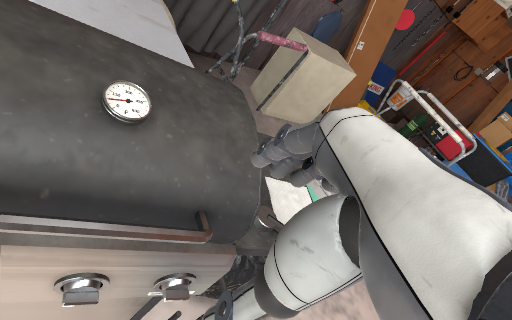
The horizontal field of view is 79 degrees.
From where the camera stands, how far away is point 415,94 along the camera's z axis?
2894mm

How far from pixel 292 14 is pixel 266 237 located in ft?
9.640

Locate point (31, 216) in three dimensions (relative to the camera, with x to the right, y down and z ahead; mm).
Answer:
(-258, 65, 357)

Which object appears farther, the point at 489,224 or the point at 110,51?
the point at 110,51

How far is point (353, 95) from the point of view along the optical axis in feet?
12.315

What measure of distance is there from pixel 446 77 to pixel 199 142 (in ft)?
21.851

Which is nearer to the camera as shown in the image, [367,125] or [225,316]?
[367,125]

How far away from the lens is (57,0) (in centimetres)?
103.9

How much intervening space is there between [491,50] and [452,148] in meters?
2.727

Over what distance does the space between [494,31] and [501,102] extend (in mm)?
1138

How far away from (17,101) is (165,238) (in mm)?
258

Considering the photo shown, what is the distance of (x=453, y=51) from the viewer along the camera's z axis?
5.679 m

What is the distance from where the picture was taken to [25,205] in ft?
1.302

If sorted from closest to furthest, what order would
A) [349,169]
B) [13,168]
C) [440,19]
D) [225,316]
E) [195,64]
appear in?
[349,169] < [225,316] < [13,168] < [195,64] < [440,19]

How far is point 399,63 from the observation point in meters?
5.184

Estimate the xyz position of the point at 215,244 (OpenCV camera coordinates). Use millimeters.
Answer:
(-78, 163, 601)

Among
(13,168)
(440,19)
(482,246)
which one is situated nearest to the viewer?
(482,246)

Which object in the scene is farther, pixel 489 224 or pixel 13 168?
pixel 13 168

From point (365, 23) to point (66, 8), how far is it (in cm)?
304.6

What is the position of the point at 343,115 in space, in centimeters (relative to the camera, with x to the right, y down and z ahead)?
(3.6, -1.8, 12.8)

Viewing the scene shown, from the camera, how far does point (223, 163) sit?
55.5 cm

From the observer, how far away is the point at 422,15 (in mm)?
4310

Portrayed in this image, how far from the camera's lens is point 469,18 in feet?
15.434
